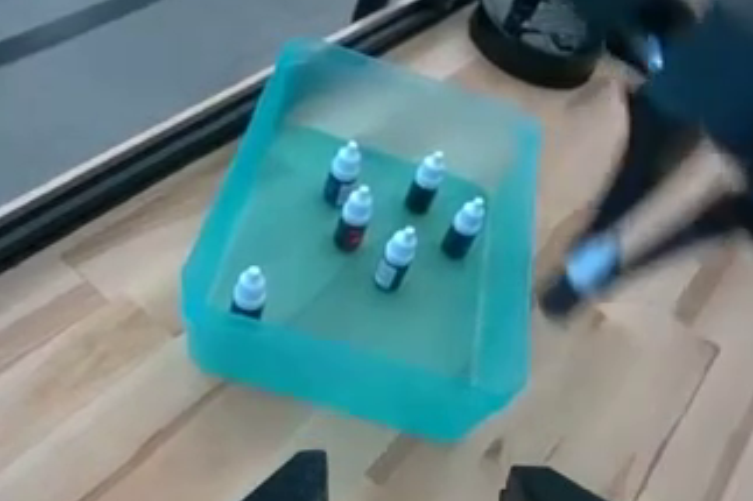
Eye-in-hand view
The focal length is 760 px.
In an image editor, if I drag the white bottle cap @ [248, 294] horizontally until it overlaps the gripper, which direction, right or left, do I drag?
right
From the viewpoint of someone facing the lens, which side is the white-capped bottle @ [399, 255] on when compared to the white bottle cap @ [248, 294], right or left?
left
